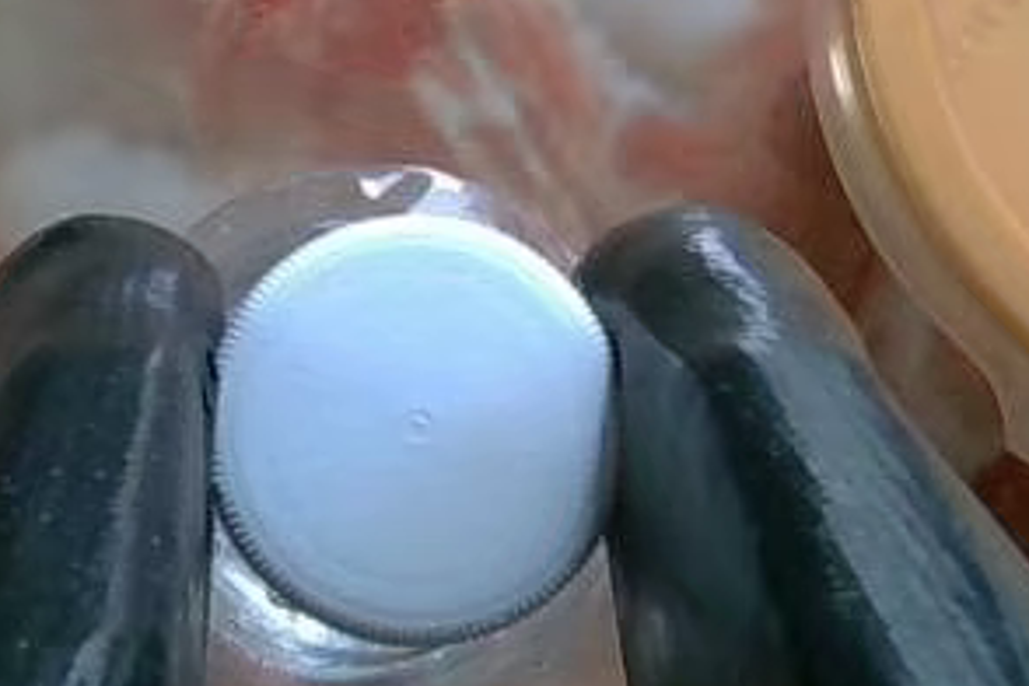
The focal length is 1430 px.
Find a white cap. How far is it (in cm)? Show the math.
Location: (411, 421)
Edges: (397, 637), (424, 218)
Size in the image = sqrt((424 - 397)^2 + (637 - 218)^2) = 420 px
Physical size: about 2.6 cm
Depth = focal length * physical size / size in the image = 1430 * 2.6 / 420 = 8.9 cm
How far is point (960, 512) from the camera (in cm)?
6.6
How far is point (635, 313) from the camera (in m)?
0.09
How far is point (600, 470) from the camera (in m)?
0.09
